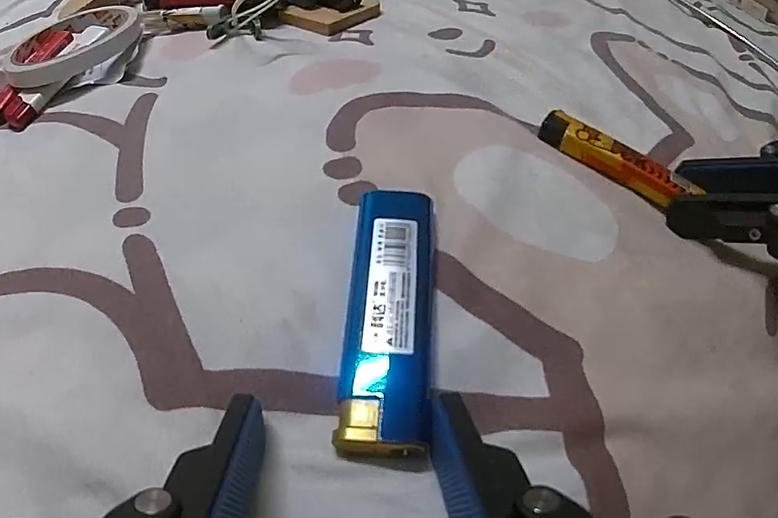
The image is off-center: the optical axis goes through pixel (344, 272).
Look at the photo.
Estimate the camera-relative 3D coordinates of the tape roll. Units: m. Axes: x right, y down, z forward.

(-0.134, -0.159, 0.247)

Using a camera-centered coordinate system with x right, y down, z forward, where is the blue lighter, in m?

(0.010, 0.022, 0.118)

